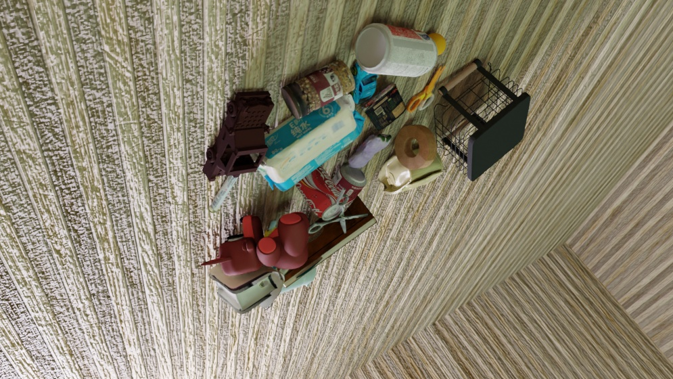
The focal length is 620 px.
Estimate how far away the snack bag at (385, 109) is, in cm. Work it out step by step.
Edges: (368, 119), (401, 95)
Real span ≈ 7.6 cm
Span in pixels = √((401 - 368)² + (119 - 95)²) = 41 px
Depth = focal length · real span / span in pixels = 620 · 7.6 / 41 = 114.9 cm
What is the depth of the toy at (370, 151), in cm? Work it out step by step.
Edges: (351, 167), (388, 134)
Real span ≈ 10.1 cm
Span in pixels = √((388 - 351)² + (167 - 134)²) = 50 px
Depth = focal length · real span / span in pixels = 620 · 10.1 / 50 = 125.2 cm
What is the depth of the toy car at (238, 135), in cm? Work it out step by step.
Edges: (252, 90), (212, 181)
Real span ≈ 15.3 cm
Span in pixels = √((252 - 212)² + (181 - 90)²) = 99 px
Depth = focal length · real span / span in pixels = 620 · 15.3 / 99 = 95.8 cm
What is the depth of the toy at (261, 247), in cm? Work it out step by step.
Edges: (201, 263), (308, 252)
Real span ≈ 20.7 cm
Span in pixels = √((308 - 201)² + (263 - 252)²) = 108 px
Depth = focal length · real span / span in pixels = 620 · 20.7 / 108 = 118.8 cm
